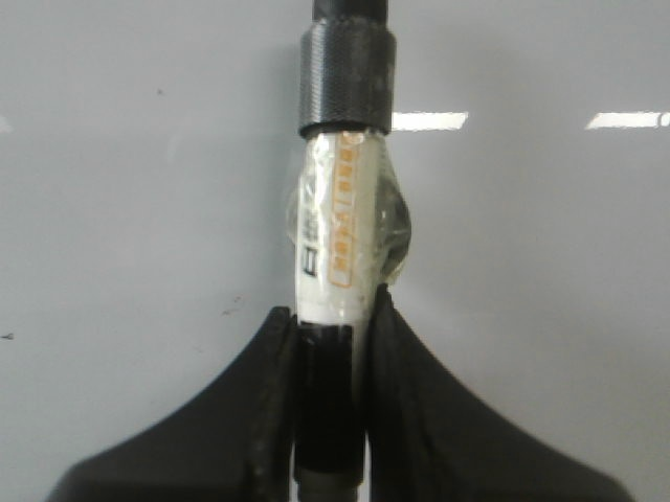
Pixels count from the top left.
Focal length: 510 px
From where this photo was taken, how far away is pixel (555, 282) (centimetres)?
15.8

how much deeper in the frame is pixel (452, 242) than pixel (342, 434)
(in centimetres)
4.2

Please tell me the depth of pixel (521, 369) as seen from the camera. (in centimetres)
16.0

